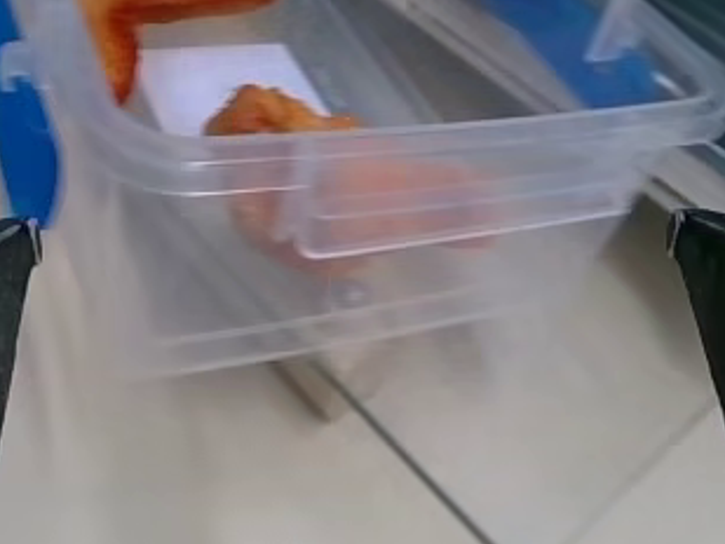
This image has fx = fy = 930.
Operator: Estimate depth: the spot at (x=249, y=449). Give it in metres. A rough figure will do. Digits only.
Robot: 0.22
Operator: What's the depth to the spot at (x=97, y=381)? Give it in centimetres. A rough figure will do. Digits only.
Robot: 22
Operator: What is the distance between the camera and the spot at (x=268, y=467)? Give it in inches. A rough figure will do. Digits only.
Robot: 8
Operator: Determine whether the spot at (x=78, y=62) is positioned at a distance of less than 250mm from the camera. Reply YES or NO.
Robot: YES.
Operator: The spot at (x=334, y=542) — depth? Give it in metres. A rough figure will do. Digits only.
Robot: 0.20
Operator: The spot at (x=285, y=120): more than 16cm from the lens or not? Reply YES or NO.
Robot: YES.
